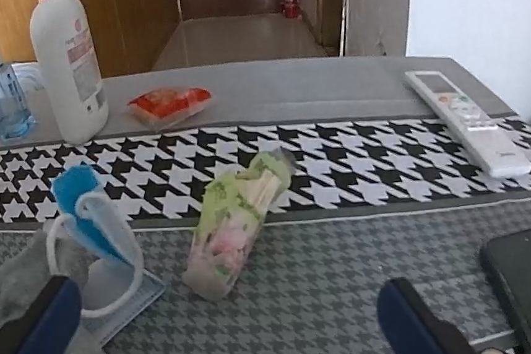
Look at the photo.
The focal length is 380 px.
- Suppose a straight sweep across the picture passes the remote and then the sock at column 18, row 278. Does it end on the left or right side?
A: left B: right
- A: left
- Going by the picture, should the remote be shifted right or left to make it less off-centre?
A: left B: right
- A: left
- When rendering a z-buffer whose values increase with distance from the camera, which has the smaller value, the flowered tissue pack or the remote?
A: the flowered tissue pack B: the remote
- A: the flowered tissue pack
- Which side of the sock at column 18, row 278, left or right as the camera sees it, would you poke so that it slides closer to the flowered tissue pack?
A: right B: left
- B: left
